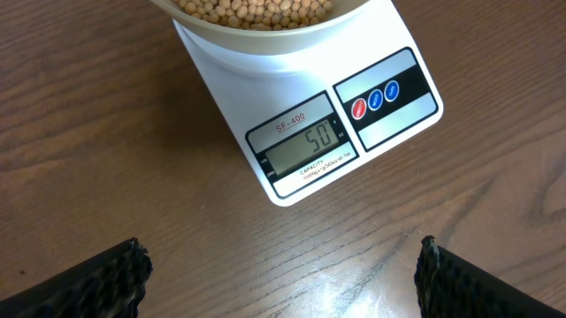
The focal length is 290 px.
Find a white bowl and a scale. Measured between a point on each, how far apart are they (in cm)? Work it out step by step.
White bowl: at (246, 41), depth ≈ 13.6 cm
Scale: at (323, 104), depth ≈ 21.3 cm
Offset across the image ≈ 4.9 cm
Depth offset = 21.3 - 13.6 = 7.7 cm
Straight-line distance = √(offset across the image² + depth offset²) = √(4.9² + 7.7²) = 9.1 cm
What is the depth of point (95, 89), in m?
0.210
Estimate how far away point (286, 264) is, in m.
0.217
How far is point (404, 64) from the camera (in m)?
0.217
